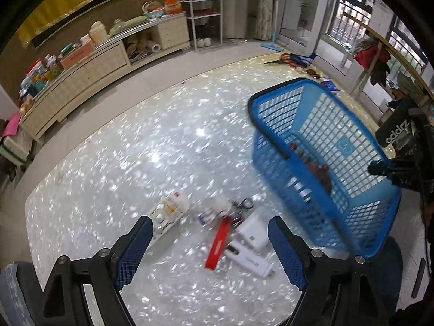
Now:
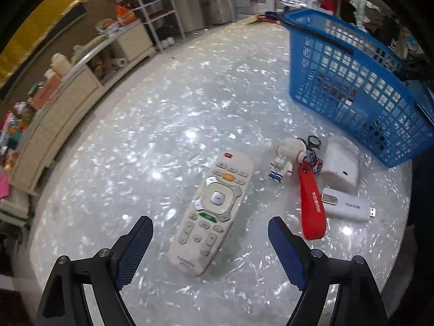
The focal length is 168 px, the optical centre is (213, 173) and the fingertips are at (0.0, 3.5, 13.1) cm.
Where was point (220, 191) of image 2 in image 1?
[163, 215]
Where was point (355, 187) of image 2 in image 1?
[258, 250]
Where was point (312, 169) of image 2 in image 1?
[231, 224]
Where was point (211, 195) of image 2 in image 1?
[156, 215]
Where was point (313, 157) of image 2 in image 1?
[240, 215]
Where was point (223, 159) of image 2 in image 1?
[172, 195]
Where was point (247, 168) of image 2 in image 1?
[184, 207]
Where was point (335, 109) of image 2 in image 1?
[281, 185]
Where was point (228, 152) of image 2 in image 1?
[178, 192]
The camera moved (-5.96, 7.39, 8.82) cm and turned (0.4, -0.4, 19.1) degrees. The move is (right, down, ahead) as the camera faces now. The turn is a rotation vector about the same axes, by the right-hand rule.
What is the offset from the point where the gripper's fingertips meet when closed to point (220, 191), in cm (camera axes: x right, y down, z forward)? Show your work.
In image 1: (163, 215)
Lens distortion: too large to triangulate
Depth ≈ 16.8 cm
Right of the camera = (x - centre x) × depth / focal length = (220 - 213) × 16.8 / 168 = 0.7 cm
Down from the camera = (y - centre y) × depth / focal length = (191 - 173) × 16.8 / 168 = 1.8 cm
From the fingertips = (right, down, depth) - fingertips = (0.7, 1.8, 16.8) - (0.0, 3.5, 13.1) = (0.7, -1.7, 3.7) cm
Between the fingers? no
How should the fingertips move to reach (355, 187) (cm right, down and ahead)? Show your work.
In image 1: (258, 250)
Lens distortion: too large to triangulate
Depth ≈ 13.8 cm
Right of the camera ≈ 16.1 cm
Down from the camera ≈ 1.5 cm
From the fingertips = (right, down, depth) - fingertips = (16.1, 1.5, 13.8) - (0.0, 3.5, 13.1) = (16.1, -2.0, 0.7) cm
Between the fingers? no
